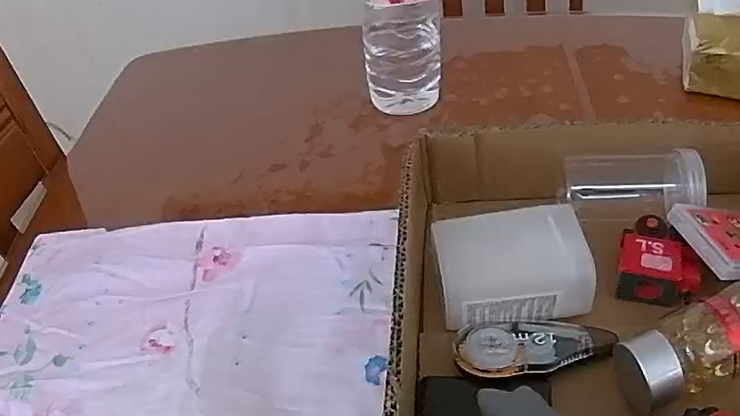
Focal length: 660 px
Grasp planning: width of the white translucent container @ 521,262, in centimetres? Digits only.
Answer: 8.2
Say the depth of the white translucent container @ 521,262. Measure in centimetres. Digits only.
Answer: 35.2
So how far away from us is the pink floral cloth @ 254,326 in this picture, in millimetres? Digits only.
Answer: 401
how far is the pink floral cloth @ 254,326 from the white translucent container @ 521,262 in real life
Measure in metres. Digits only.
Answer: 0.170
